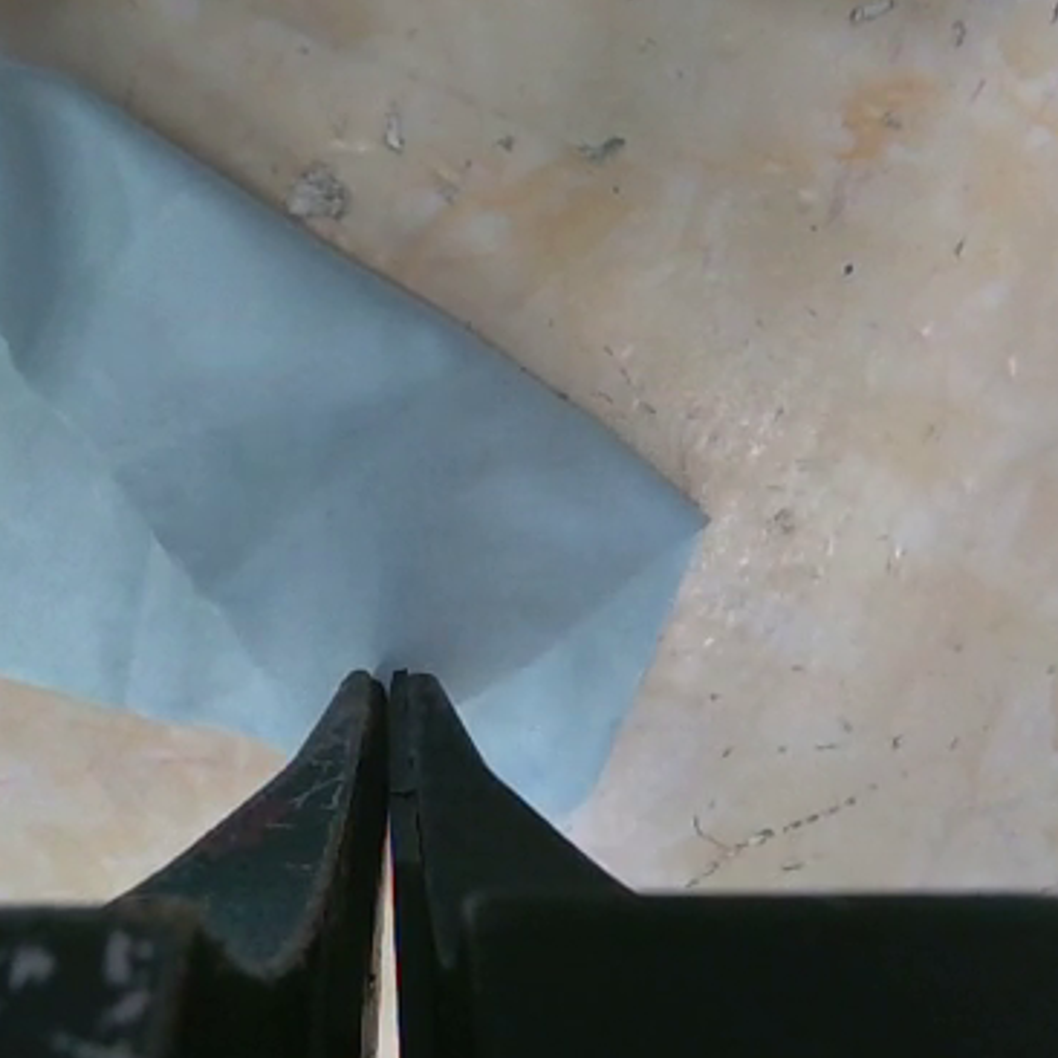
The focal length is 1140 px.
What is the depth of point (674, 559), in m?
0.18
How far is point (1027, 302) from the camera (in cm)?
17.2
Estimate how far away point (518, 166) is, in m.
0.17
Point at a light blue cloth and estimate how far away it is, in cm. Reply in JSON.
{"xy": [189, 472], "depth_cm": 17.7}
